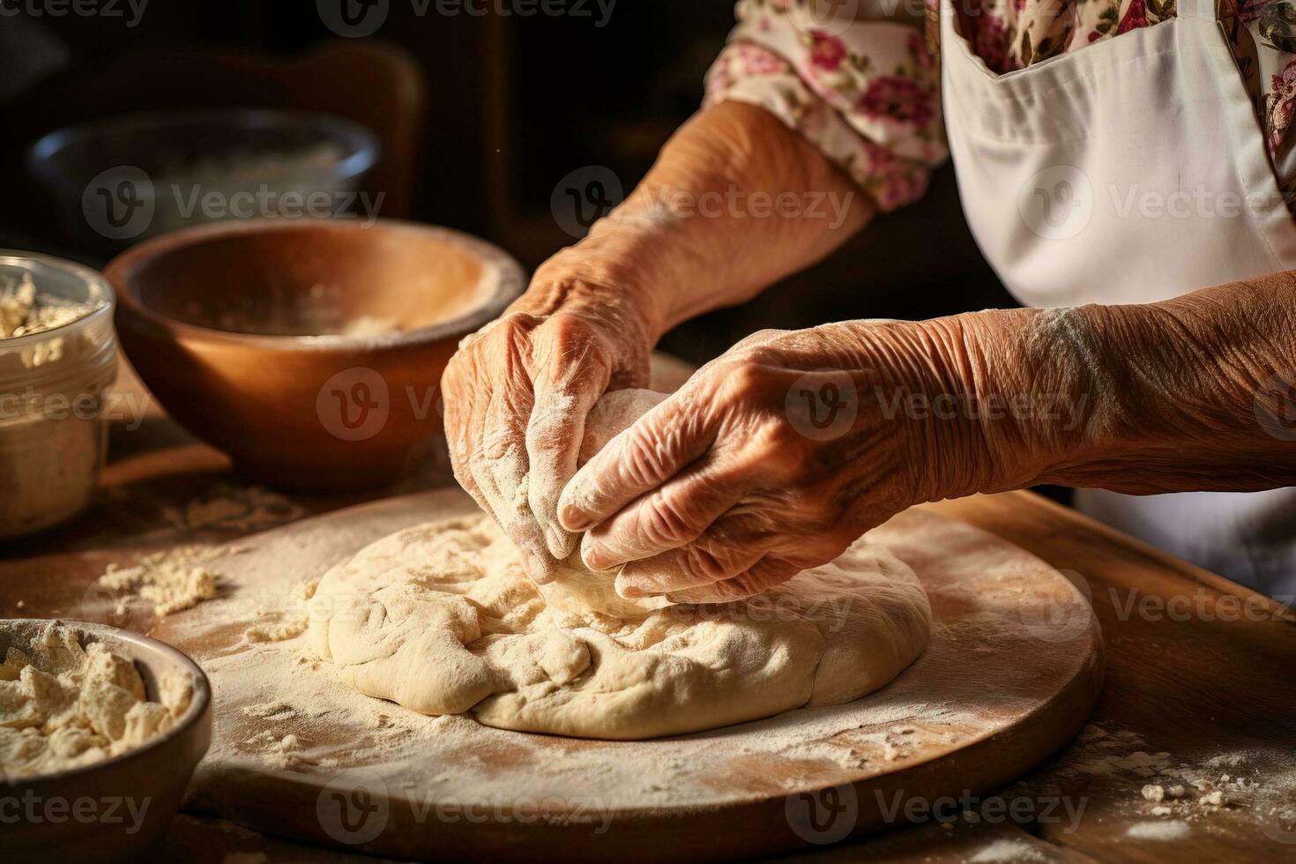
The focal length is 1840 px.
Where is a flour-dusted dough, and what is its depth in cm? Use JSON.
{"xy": [598, 656], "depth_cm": 71.4}
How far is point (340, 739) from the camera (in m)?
0.687
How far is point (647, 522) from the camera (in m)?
0.684
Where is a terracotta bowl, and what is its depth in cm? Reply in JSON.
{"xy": [308, 337], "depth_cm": 94.2}
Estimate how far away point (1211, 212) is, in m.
0.756
